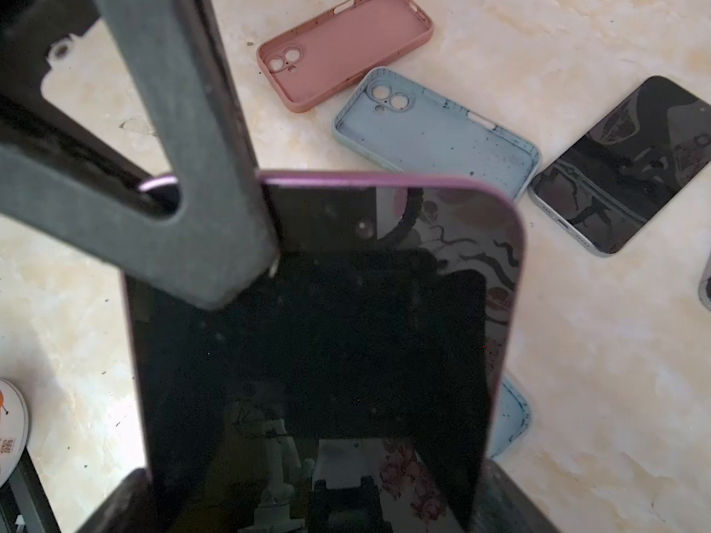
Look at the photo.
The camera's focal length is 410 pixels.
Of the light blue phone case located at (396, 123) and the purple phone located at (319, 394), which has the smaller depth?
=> purple phone
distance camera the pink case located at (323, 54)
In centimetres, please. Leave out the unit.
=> 36.2
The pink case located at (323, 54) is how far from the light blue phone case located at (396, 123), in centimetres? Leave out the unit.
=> 9.4
